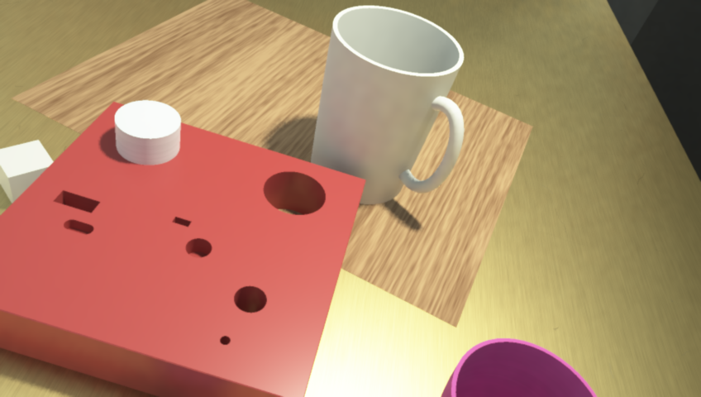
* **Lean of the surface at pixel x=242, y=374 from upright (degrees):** 90°
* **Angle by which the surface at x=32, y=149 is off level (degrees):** 0°
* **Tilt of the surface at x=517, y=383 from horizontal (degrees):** 84°
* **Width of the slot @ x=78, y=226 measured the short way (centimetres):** 0.8 centimetres
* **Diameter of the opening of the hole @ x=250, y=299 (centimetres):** 1.9 centimetres
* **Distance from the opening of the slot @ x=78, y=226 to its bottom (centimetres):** 0.7 centimetres
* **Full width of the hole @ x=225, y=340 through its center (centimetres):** 0.6 centimetres
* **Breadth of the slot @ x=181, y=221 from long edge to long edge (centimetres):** 0.5 centimetres
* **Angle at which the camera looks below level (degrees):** 41°
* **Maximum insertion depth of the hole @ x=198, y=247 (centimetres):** 1.3 centimetres
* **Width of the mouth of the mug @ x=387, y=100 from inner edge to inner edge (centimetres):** 9.1 centimetres
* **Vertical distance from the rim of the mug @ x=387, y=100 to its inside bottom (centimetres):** 12.4 centimetres
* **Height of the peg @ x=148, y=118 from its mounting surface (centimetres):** 2.3 centimetres
